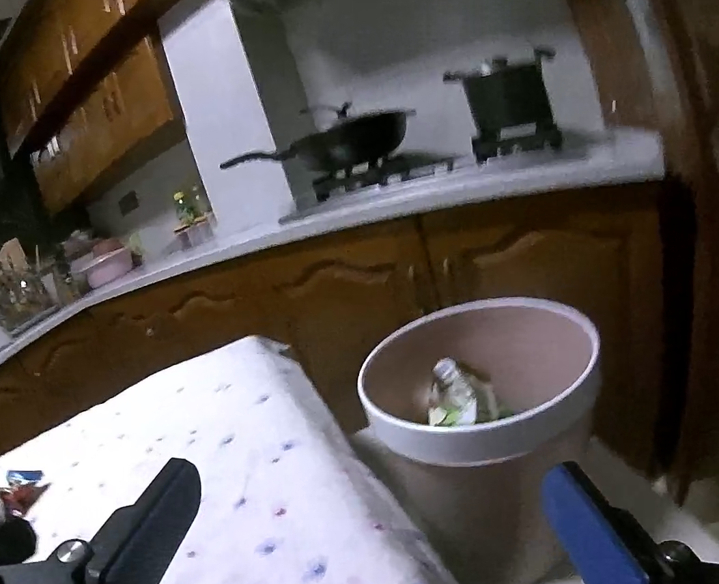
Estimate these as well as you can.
* **range to point (656, 60):** 23 inches
* **point (218, 172) z distance from camera:** 52 inches
* **measured depth of point (522, 568):** 12 inches
* **sensor-to-point (295, 419) distance:** 14 inches
* **true distance point (522, 568) to point (258, 295):** 34 inches
* **measured depth of point (258, 295):** 41 inches
* **farther from camera (point (368, 237) vs point (164, 289)):** point (164, 289)
